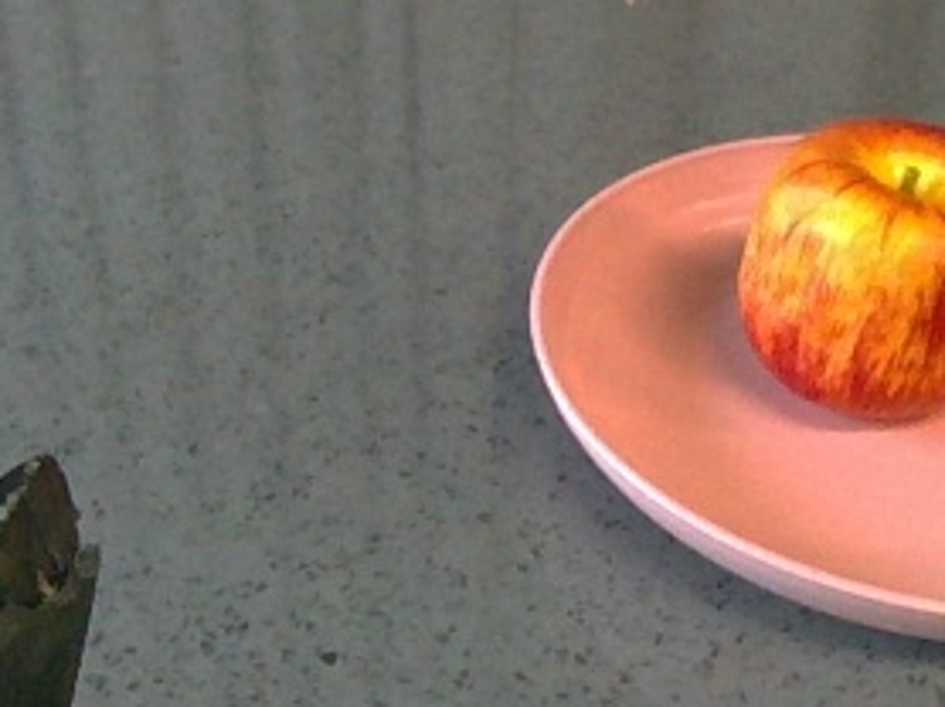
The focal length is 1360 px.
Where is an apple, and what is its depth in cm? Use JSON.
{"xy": [892, 266], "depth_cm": 30.2}
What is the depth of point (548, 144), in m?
0.475
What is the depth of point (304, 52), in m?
0.540
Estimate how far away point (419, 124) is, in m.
0.487
